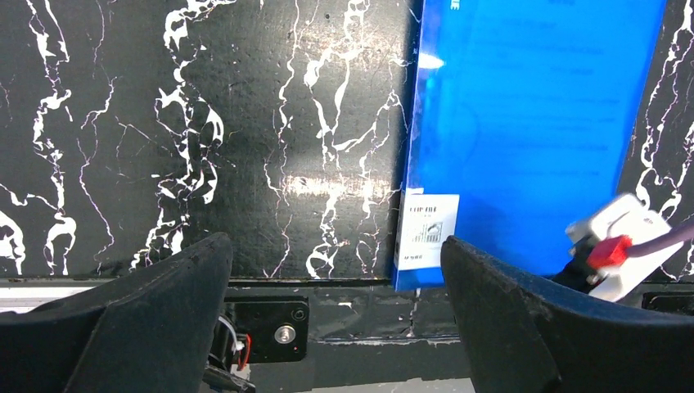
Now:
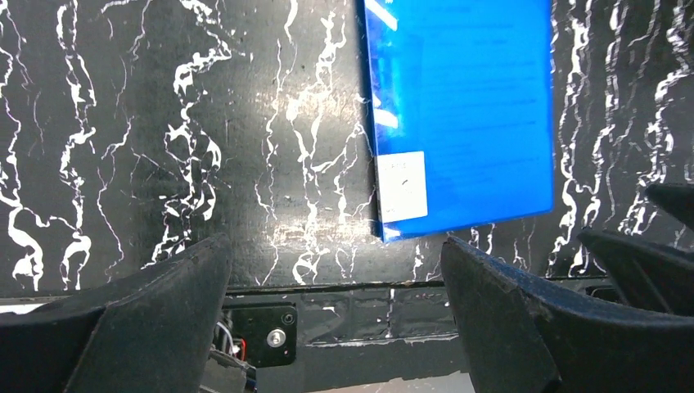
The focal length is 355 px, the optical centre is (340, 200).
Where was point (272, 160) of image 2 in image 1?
[286, 136]
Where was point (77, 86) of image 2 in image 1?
[44, 36]
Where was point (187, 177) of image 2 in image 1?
[183, 153]
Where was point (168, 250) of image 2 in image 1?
[164, 236]
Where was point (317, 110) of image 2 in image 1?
[342, 73]
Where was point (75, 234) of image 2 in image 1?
[58, 215]
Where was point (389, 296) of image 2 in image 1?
[414, 294]
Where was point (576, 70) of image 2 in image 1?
[688, 25]
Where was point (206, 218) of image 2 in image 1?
[207, 201]
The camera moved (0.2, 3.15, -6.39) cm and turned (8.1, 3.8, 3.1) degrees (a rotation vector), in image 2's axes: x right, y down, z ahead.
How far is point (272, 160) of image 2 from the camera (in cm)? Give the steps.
Same point in image 1: (286, 136)
Lens distortion: small
With the camera's turn undone = (286, 136) rotated by (-8.1, -3.8, -3.1) degrees = (261, 190)
Disparity in y = 190 - 160 = 30 px
Pixels from centre = 190 - 200 = -10 px
Depth = (focal length × move down - pixels from centre × move ahead) / disparity = (355 × 3.15 - (-10) × (-6.39)) / 30 = (1118.25 - 63.9) / 30 = 1054.35 / 30 = 35.1 cm
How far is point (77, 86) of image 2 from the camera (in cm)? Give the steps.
Same point in image 1: (44, 36)
Lens distortion: small
With the camera's turn undone = (44, 36) rotated by (-8.1, -3.8, -3.1) degrees = (11, 102)
Disparity in x = 11 - 77 = -66 px
Pixels from centre = 11 - 340 = -329 px
Depth = (focal length × move right - pixels from centre × move ahead) / disparity = (355 × 0.2 - (-329) × (-6.39)) / (-66) = (71 - 2102.31) / (-66) = -2031.31 / (-66) = 30.8 cm
